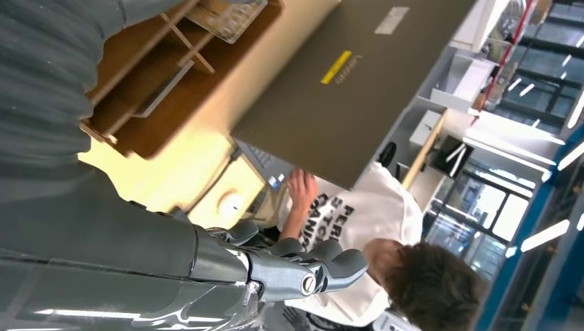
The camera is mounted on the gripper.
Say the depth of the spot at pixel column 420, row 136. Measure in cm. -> approximately 249.6 cm
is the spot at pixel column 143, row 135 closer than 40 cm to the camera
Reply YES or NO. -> YES
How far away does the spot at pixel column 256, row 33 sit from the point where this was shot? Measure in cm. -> approximately 25.1 cm
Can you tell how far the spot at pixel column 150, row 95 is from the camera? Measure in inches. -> approximately 8.7 in
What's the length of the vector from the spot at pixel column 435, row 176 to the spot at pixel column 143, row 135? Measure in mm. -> approximately 2866 mm
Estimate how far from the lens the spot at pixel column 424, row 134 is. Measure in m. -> approximately 2.489 m
